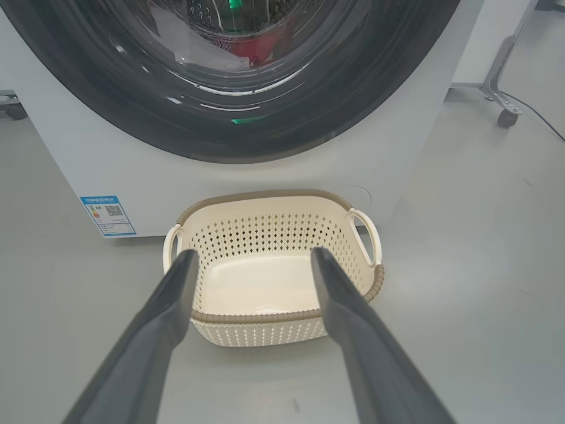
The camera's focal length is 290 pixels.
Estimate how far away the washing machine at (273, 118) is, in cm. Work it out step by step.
Actual size ≈ 45.7 cm
Opposite edges: (30, 118), (434, 118)
Apparent size = 434 − 30 = 404 px
Distance = focal length × actual size ÷ apparent size = 290 × 45.7 ÷ 404 = 32.8 cm
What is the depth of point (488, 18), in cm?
73.3
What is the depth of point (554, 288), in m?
0.444
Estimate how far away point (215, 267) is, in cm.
44.0
